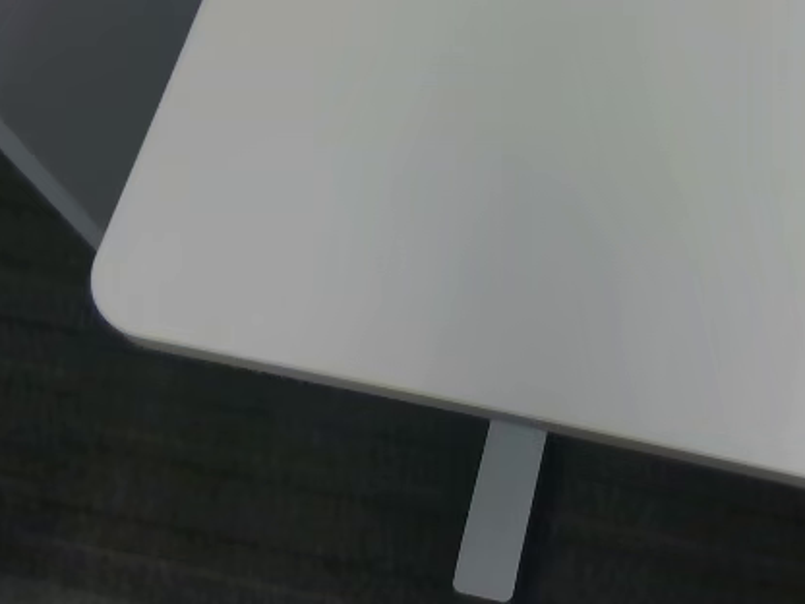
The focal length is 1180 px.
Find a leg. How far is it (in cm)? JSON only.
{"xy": [494, 535], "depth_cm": 135.9}
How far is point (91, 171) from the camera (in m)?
0.990
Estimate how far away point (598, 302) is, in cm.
49.7
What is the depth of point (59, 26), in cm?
88.9
